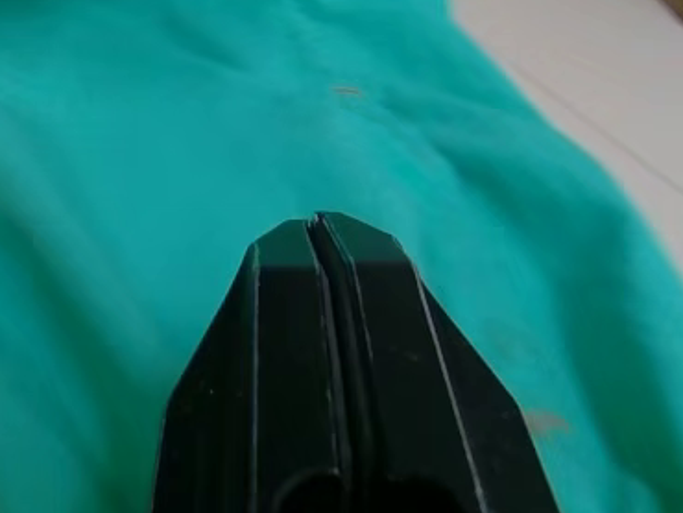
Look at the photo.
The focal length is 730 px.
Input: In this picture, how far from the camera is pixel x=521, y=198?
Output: Around 20.6cm
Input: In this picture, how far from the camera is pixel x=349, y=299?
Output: Around 7.2cm
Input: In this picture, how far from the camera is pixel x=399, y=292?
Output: Around 7.3cm
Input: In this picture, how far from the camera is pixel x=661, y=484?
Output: Around 15.9cm
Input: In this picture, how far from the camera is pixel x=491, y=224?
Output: Around 20.4cm
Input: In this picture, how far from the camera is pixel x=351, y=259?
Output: Around 7.7cm
